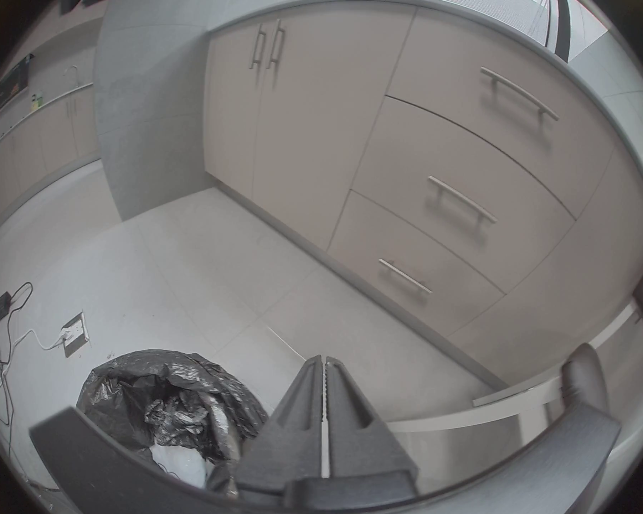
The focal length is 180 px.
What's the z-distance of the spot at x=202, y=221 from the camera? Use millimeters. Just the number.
706

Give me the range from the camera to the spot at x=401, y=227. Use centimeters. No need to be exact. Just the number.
40

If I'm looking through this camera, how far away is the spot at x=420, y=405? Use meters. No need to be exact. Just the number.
0.40

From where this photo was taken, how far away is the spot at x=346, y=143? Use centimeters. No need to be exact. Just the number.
38

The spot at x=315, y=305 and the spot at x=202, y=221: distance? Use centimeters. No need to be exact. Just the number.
60

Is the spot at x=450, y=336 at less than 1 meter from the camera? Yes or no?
yes

